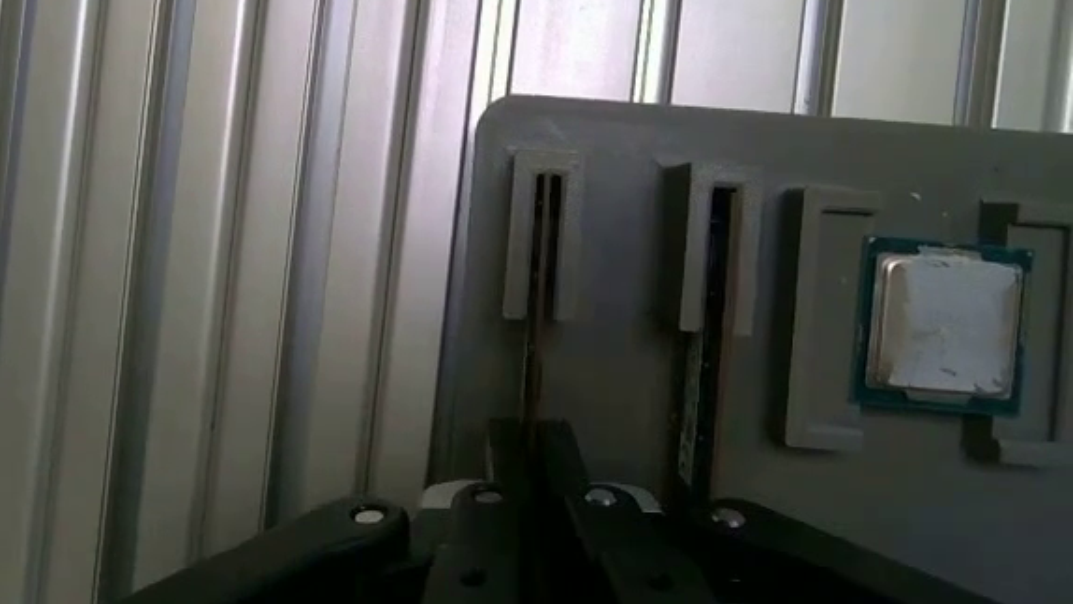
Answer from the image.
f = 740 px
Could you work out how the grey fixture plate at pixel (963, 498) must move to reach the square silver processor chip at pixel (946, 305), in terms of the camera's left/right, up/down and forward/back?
left 12mm, up 46mm, back 12mm
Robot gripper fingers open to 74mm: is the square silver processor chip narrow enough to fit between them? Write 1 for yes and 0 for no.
1
